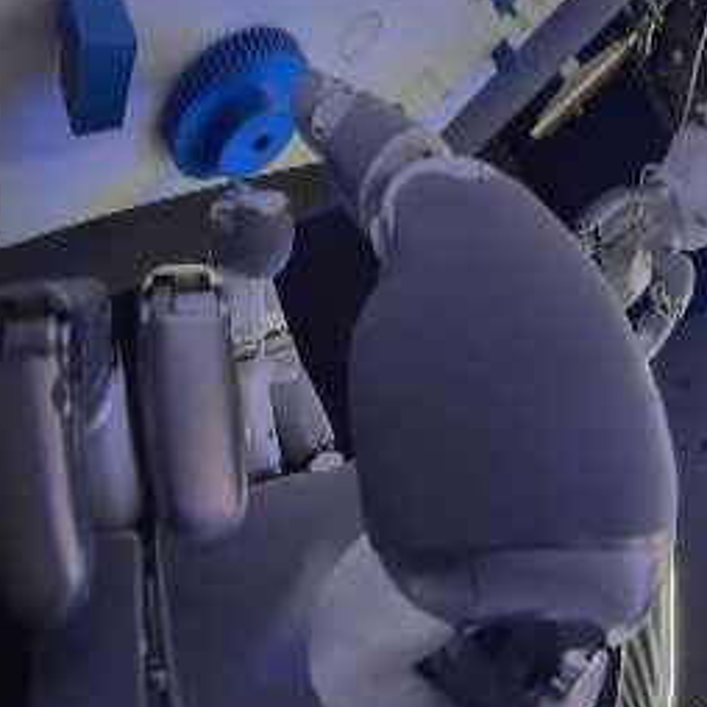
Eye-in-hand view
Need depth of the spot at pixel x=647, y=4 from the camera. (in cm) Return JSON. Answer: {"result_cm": 83.3}
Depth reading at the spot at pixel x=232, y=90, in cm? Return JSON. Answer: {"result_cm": 10.8}
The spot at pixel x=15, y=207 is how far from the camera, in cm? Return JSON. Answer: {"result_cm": 10.1}
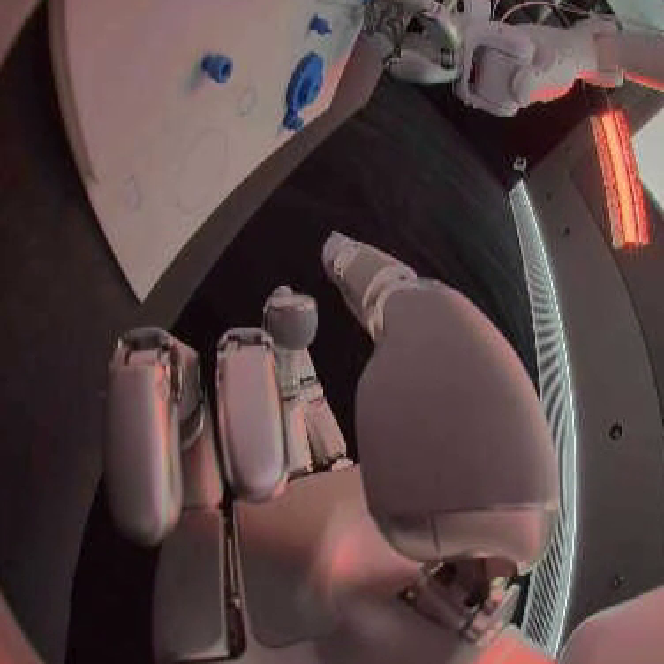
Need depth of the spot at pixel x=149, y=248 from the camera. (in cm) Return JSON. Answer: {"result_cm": 15.8}
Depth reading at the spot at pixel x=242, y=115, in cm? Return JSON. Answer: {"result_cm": 17.6}
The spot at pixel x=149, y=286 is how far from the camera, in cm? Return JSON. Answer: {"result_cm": 18.3}
